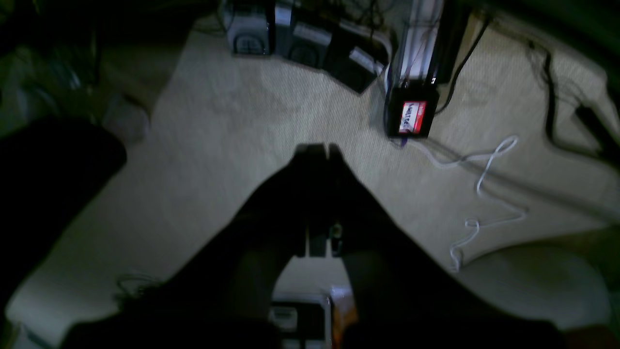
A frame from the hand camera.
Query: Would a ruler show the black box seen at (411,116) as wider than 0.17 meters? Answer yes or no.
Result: no
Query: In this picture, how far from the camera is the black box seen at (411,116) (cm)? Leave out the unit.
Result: 62.6
